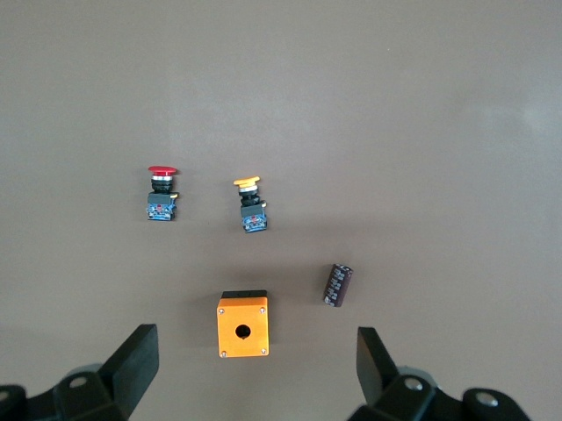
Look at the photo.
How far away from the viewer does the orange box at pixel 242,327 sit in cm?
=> 50
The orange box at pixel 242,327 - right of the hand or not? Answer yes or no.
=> No.
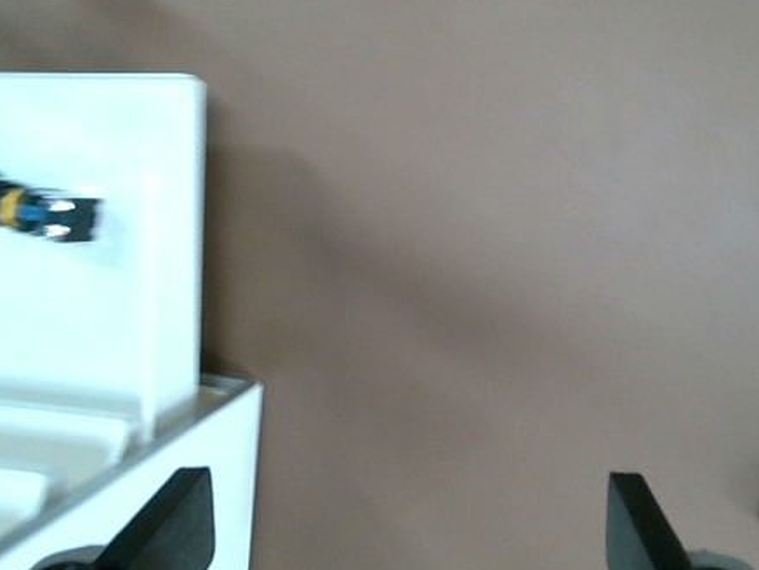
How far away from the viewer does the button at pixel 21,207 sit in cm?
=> 42
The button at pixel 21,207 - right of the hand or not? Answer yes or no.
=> No.
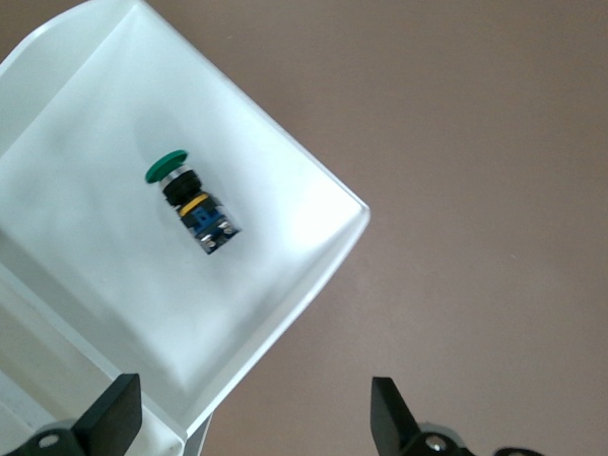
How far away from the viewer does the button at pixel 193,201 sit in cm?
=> 29
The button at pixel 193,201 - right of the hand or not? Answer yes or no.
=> No.
